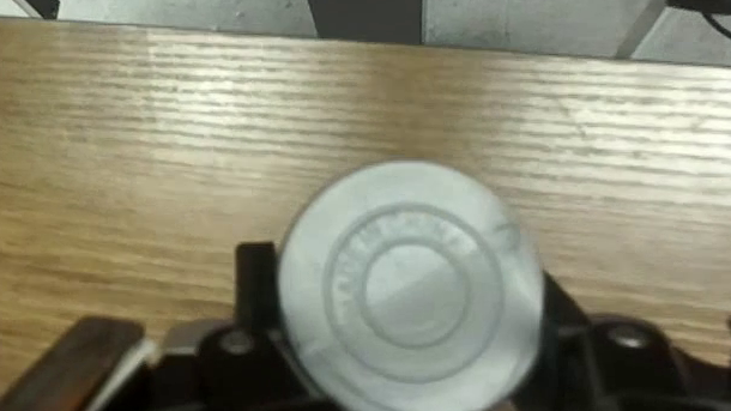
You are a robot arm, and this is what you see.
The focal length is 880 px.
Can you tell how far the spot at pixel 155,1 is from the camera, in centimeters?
103.7
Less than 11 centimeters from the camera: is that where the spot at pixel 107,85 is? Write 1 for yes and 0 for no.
0
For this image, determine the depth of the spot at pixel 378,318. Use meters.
0.141
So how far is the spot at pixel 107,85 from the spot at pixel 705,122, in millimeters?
156
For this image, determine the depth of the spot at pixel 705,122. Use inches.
9.0
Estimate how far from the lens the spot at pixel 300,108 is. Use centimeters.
23.7
